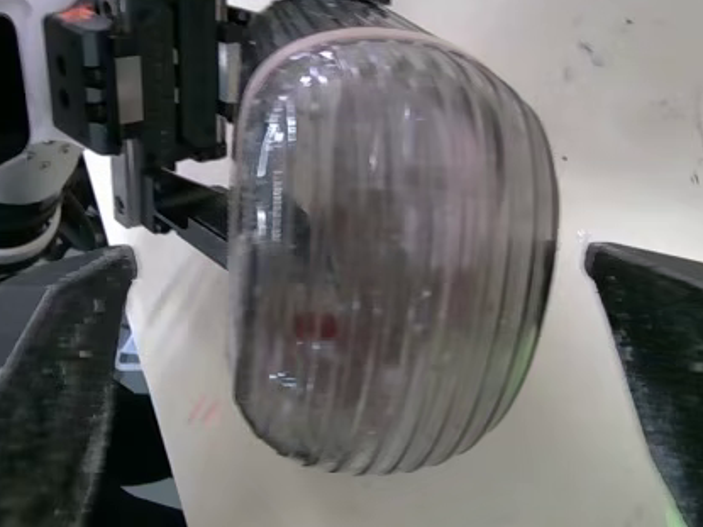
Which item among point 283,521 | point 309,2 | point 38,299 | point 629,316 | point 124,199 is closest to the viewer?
point 38,299

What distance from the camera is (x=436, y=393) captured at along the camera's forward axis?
0.10m

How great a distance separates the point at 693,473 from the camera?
0.265 ft

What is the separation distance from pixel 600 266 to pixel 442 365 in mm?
28

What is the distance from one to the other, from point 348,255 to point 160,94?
0.11 metres

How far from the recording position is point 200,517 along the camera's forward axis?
33.1 cm

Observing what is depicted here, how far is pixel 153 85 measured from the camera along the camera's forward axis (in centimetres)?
16.9

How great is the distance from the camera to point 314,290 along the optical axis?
3.50 inches

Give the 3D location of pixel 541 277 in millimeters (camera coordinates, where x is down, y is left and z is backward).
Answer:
(2, -27, -97)

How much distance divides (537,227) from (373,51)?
0.03 m

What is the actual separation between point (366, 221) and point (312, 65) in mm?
23

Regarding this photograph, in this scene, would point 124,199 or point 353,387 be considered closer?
point 353,387

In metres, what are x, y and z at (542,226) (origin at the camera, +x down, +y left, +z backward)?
(-0.005, -0.027, -0.096)

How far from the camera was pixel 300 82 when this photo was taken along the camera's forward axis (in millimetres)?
87

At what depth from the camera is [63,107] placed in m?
0.17

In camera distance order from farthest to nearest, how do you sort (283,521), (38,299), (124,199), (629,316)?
(283,521) → (124,199) → (629,316) → (38,299)

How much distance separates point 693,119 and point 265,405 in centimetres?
15.4

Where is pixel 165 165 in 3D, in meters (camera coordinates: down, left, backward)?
(-0.028, 0.053, -0.182)

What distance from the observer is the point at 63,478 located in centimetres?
7.2

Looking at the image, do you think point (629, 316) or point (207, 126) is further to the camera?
point (207, 126)

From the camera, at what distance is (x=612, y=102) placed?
0.683ft

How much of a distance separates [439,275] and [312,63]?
0.03 m
